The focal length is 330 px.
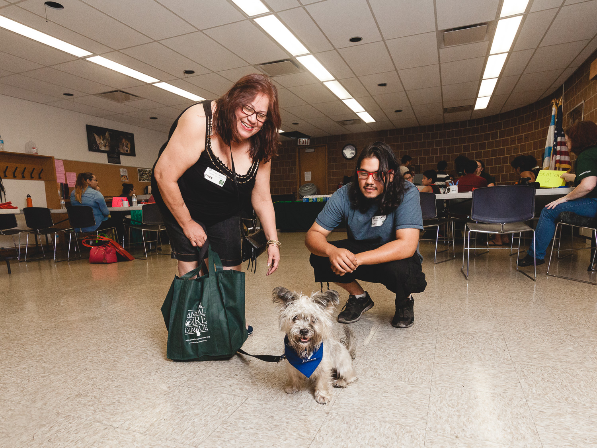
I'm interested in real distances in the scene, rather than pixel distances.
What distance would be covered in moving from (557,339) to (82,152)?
8.81 metres

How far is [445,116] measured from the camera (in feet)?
28.7

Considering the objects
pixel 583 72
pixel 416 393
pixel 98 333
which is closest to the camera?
pixel 416 393

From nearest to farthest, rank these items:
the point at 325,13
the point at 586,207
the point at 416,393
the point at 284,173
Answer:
the point at 416,393
the point at 586,207
the point at 325,13
the point at 284,173

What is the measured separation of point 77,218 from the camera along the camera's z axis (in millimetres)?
4766

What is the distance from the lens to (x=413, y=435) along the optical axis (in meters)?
1.03

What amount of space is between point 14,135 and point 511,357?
326 inches

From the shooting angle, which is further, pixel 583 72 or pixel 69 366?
pixel 583 72

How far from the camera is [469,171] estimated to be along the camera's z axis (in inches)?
202

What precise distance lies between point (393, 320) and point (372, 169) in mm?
909

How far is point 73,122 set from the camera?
7324 millimetres

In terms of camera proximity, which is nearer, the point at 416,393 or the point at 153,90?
the point at 416,393

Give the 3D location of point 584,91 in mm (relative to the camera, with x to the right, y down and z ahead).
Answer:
(4665, -2159, 5391)

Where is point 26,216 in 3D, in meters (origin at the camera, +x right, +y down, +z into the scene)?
(-4.02, -0.12, 4.89)

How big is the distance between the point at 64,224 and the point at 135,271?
4.04 m

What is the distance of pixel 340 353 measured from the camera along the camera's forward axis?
51.7 inches

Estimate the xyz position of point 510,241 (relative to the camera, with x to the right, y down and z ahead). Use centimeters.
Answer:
(333, 28, 521)

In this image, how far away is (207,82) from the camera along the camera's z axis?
579 cm

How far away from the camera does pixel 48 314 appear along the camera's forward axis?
240 cm

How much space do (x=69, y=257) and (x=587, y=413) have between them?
6183 millimetres

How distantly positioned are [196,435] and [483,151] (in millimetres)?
10283

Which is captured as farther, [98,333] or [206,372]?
[98,333]

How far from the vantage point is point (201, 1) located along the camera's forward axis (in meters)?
3.46
